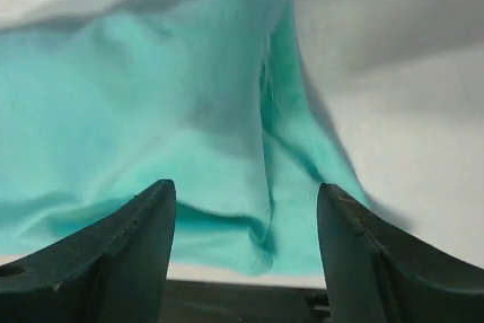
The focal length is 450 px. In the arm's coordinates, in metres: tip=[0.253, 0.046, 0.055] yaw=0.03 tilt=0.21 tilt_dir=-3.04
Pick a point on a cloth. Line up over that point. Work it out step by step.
Cloth: pixel (34, 128)
Going straight down, the gripper lands at: (267, 106)
Gap right in the picture ≈ -0.118 m
Gap up in the picture ≈ -0.042 m
Picture right, in the arm's axes = (cos(yaw), sin(yaw)) = (cos(0.03), sin(0.03)) = (1.000, 0.030)
Picture up, in the arm's axes = (-sin(yaw), cos(yaw)) = (-0.030, 1.000)
Move = gap right × picture right + gap up × picture up = -0.118 × (1.000, 0.030) + (-0.042) × (-0.030, 1.000) = (-0.117, -0.046) m
Target = tip + move = (0.253, 0.046) + (-0.117, -0.046) = (0.136, 0.000) m
Length of the move = √((-0.117)² + (-0.046)²) = 0.126 m
Lined up to begin with (within 0.02 m)? 0.126 ≥ 0.02, so no
